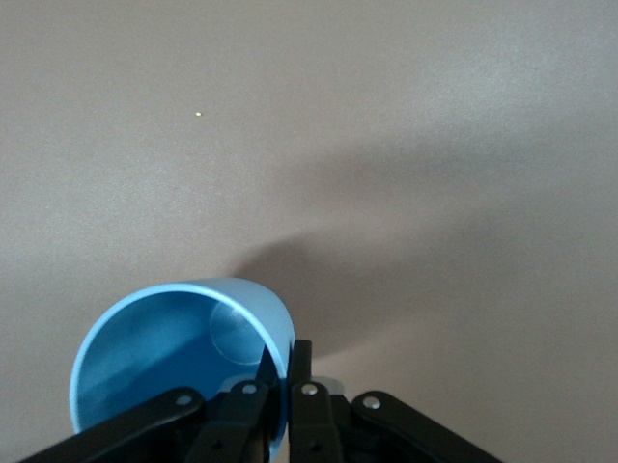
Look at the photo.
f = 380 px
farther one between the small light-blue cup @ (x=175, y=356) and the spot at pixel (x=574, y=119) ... the spot at pixel (x=574, y=119)
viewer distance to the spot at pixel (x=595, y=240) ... 23.9 cm
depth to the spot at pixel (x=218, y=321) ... 21.7 cm
